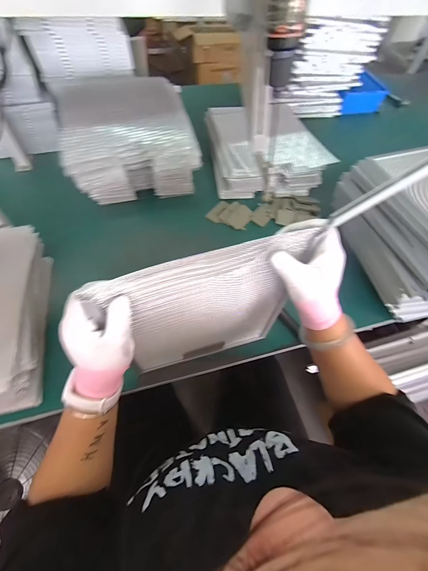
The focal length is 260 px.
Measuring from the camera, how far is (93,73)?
772 mm

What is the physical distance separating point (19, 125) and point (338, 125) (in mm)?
1282

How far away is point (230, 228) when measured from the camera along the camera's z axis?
2.450 ft

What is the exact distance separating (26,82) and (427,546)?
103.6cm

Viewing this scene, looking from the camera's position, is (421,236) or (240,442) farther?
(421,236)

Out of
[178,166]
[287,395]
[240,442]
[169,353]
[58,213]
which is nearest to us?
[240,442]

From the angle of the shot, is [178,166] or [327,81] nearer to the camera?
[178,166]

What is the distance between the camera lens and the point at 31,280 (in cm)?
53.7

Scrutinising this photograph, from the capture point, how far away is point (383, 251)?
1.869ft

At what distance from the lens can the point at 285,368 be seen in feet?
2.61

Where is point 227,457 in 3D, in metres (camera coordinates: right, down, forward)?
(0.017, 0.223, 0.342)

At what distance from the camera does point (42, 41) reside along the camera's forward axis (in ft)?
2.24

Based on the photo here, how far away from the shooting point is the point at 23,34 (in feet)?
2.19

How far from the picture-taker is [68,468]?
0.32 meters

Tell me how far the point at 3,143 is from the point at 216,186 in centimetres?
61.6

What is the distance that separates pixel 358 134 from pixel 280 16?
1.25 m

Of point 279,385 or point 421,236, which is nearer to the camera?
point 421,236

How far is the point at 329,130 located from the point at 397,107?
0.27 metres

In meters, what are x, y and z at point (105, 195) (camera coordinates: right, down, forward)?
(-0.299, -0.248, 0.724)

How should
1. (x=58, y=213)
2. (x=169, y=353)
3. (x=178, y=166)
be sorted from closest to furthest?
1. (x=169, y=353)
2. (x=178, y=166)
3. (x=58, y=213)

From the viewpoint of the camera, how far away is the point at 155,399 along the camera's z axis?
0.70 metres

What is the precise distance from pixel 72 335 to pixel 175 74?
268.9 centimetres

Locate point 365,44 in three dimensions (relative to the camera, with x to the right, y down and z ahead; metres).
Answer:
(0.505, -0.802, 0.873)
